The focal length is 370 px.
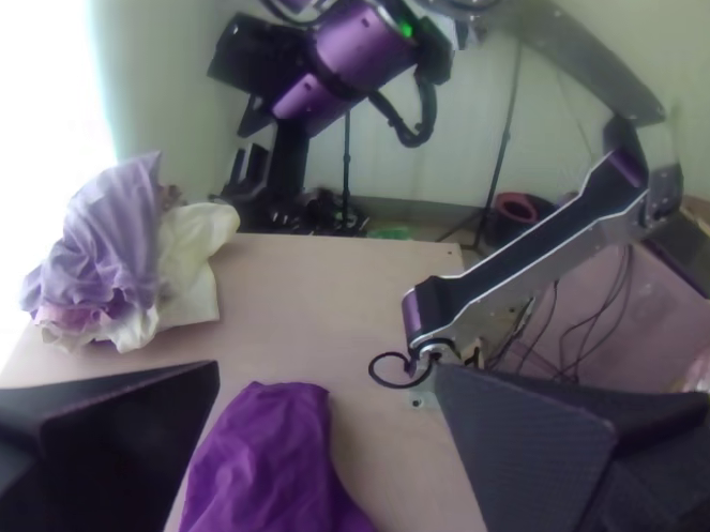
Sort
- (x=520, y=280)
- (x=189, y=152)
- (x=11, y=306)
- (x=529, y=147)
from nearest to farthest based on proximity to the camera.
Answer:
(x=520, y=280) < (x=11, y=306) < (x=189, y=152) < (x=529, y=147)

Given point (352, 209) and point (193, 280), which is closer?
point (193, 280)

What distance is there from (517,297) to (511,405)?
28.0 cm

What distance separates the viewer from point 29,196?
566 millimetres

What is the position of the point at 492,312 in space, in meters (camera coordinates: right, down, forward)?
(0.132, 0.043, 0.336)

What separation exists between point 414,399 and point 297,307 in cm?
21.3

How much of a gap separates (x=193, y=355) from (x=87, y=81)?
803 mm

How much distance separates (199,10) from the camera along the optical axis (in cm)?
116.2

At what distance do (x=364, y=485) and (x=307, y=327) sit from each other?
0.753ft

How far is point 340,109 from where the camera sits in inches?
8.76

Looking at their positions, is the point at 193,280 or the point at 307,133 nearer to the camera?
the point at 307,133

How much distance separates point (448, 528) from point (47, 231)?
37.31 inches

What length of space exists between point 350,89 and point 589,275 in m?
0.740

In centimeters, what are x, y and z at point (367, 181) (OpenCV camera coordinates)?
(7.3, -45.8, 197.1)

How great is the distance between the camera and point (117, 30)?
0.736 m

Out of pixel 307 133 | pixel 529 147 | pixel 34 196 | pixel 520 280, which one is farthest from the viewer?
pixel 529 147

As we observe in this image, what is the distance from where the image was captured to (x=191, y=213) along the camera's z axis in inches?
21.95

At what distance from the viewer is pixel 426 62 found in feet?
0.626

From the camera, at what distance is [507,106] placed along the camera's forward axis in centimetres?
163.2

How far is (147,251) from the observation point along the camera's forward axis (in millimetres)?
445

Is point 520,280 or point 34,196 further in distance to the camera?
point 34,196

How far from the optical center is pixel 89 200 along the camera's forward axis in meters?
0.450

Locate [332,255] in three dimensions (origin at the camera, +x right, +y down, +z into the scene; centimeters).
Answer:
(-3.7, -1.8, 60.9)
